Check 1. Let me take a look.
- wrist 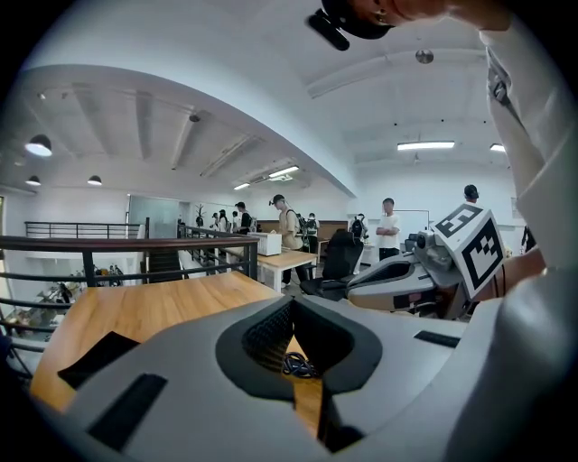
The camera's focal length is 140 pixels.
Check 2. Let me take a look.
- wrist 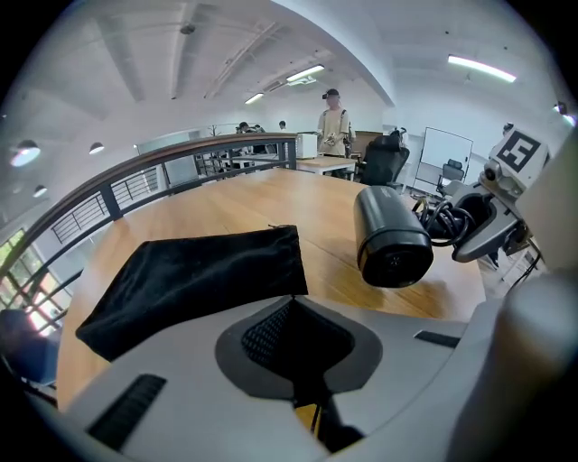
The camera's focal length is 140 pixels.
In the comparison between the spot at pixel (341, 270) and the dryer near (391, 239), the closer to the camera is the dryer near (391, 239).
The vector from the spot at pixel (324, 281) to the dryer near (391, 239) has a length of 0.10 metres.
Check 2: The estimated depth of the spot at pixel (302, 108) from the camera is 3.89 metres.
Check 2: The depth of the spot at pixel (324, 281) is 0.17 metres.
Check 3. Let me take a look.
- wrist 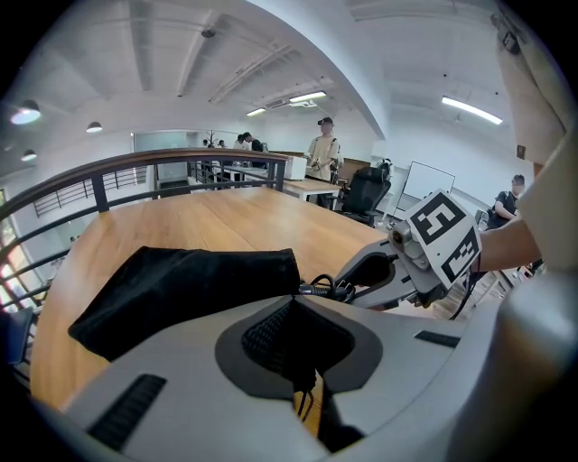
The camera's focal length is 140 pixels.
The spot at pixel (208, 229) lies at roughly 0.35 metres from the camera.
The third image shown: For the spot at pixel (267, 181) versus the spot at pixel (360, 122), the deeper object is the spot at pixel (360, 122).
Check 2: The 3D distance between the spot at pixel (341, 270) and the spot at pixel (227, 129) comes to 6.86 metres.
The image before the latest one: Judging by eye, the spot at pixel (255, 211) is 0.34 metres from the camera.
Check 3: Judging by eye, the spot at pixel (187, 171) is 4.68 metres from the camera.
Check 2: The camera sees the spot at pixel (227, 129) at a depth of 4.74 metres.
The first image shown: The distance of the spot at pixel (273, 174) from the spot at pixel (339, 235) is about 3.41 metres.
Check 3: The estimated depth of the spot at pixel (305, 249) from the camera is 0.34 metres.
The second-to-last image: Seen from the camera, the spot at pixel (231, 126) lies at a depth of 4.73 metres.
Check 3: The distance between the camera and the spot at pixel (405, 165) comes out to 2.86 metres.
